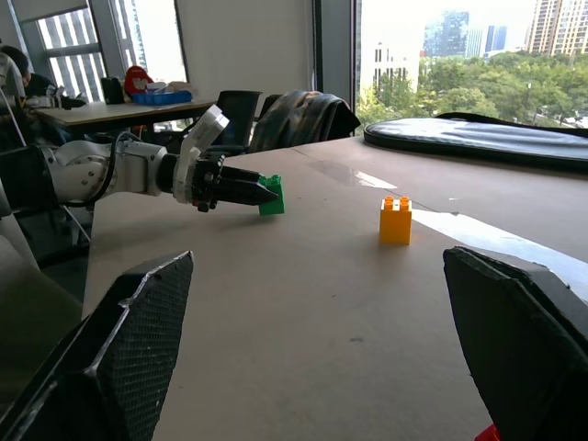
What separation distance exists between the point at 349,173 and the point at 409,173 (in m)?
0.097

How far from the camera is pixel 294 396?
0.709 feet

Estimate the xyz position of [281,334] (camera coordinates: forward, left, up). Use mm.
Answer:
(266, 4, -81)

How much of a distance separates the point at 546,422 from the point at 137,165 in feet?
1.421

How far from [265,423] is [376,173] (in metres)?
0.478

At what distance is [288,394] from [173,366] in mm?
151

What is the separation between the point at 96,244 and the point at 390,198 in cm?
33.6

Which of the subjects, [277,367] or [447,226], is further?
[447,226]

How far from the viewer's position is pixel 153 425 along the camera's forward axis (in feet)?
0.243

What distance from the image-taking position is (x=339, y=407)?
0.207 m

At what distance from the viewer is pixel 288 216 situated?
0.462 metres

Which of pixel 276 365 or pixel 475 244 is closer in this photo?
pixel 276 365

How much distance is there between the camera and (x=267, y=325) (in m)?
0.276

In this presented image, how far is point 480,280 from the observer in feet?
0.268

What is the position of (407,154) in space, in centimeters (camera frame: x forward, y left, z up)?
(70.6, -23.3, 13.2)

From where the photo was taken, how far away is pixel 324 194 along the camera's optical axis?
531 mm

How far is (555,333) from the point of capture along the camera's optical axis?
0.205 feet

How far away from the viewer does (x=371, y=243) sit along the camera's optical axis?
385 mm

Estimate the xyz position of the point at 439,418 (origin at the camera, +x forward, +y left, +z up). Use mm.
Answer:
(196, -82, -105)

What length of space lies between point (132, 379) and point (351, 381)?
0.183 metres

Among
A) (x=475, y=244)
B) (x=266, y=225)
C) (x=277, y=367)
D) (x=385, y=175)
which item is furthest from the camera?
(x=385, y=175)

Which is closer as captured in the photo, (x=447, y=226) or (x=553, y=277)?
(x=553, y=277)

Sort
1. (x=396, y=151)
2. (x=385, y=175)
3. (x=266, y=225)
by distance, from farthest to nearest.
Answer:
(x=396, y=151) > (x=385, y=175) > (x=266, y=225)
